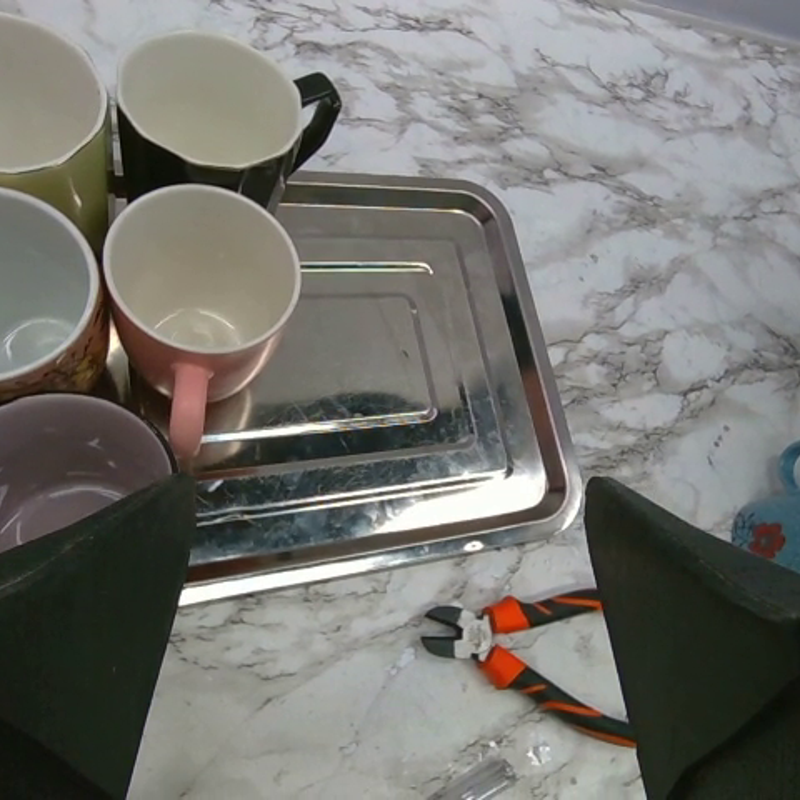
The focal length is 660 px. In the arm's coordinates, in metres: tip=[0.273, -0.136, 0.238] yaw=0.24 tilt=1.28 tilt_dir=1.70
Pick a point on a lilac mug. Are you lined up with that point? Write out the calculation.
Lilac mug: pixel (39, 484)
Going straight down, the gripper lands at: (257, 594)
Error right in the image ≈ -0.108 m
Error up in the image ≈ 0.043 m
Image right, in the arm's axes = (cos(yaw), sin(yaw)) = (cos(0.24), sin(0.24)) = (0.971, 0.238)
Image up, in the arm's axes = (-sin(yaw), cos(yaw)) = (-0.238, 0.971)
Move = error right × image right + error up × image up = -0.108 × (0.971, 0.238) + 0.043 × (-0.238, 0.971) = (-0.115, 0.016) m
New position = tip + move = (0.273, -0.136) + (-0.115, 0.016) = (0.158, -0.120) m
Length of the move = √((-0.115)² + 0.016²) = 0.116 m
Lined up (within 0.02 m)? 0.116 ≥ 0.02, so no
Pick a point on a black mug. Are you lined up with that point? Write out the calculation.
Black mug: pixel (207, 109)
Going straight down, the gripper lands at: (257, 594)
Error right in the image ≈ -0.057 m
Error up in the image ≈ 0.203 m
Image right, in the arm's axes = (cos(yaw), sin(yaw)) = (cos(0.24), sin(0.24)) = (0.971, 0.238)
Image up, in the arm's axes = (-sin(yaw), cos(yaw)) = (-0.238, 0.971)
Move = error right × image right + error up × image up = -0.057 × (0.971, 0.238) + 0.203 × (-0.238, 0.971) = (-0.104, 0.184) m
New position = tip + move = (0.273, -0.136) + (-0.104, 0.184) = (0.169, 0.048) m
Length of the move = √((-0.104)² + 0.184²) = 0.211 m
Lined up (within 0.02 m)? 0.211 ≥ 0.02, so no
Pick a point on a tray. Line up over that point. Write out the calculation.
Tray: pixel (364, 359)
Going straight down, the gripper lands at: (257, 594)
Error right in the image ≈ 0.052 m
Error up in the image ≈ 0.145 m
Image right, in the arm's axes = (cos(yaw), sin(yaw)) = (cos(0.24), sin(0.24)) = (0.971, 0.238)
Image up, in the arm's axes = (-sin(yaw), cos(yaw)) = (-0.238, 0.971)
Move = error right × image right + error up × image up = 0.052 × (0.971, 0.238) + 0.145 × (-0.238, 0.971) = (0.016, 0.153) m
New position = tip + move = (0.273, -0.136) + (0.016, 0.153) = (0.289, 0.017) m
Length of the move = √(0.016² + 0.153²) = 0.154 m
Lined up already (within 0.02 m)? 0.154 ≥ 0.02, so no
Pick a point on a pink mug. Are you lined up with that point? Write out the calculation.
Pink mug: pixel (200, 294)
Going straight down, the gripper lands at: (257, 594)
Error right in the image ≈ -0.050 m
Error up in the image ≈ 0.155 m
Image right, in the arm's axes = (cos(yaw), sin(yaw)) = (cos(0.24), sin(0.24)) = (0.971, 0.238)
Image up, in the arm's axes = (-sin(yaw), cos(yaw)) = (-0.238, 0.971)
Move = error right × image right + error up × image up = -0.050 × (0.971, 0.238) + 0.155 × (-0.238, 0.971) = (-0.085, 0.139) m
New position = tip + move = (0.273, -0.136) + (-0.085, 0.139) = (0.188, 0.003) m
Length of the move = √((-0.085)² + 0.139²) = 0.163 m
Lined up (within 0.02 m)? 0.163 ≥ 0.02, so no
